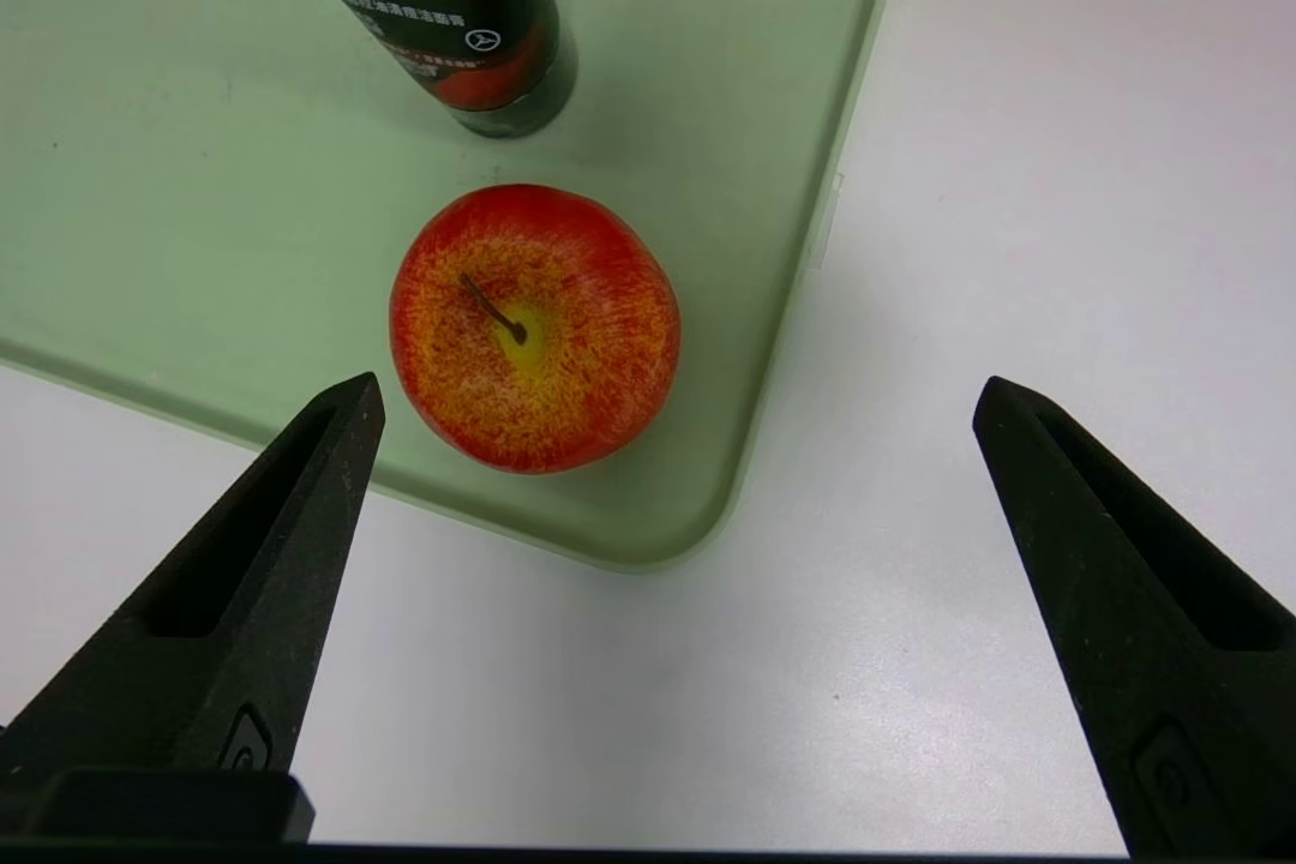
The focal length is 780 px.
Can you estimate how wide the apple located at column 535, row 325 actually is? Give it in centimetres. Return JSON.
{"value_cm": 7.4}
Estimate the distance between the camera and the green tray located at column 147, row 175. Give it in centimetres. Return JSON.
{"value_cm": 29.3}
